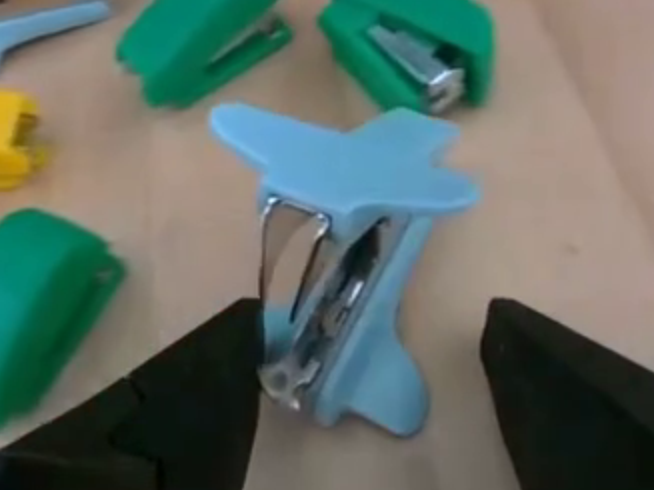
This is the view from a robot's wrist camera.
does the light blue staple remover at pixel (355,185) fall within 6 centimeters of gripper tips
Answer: yep
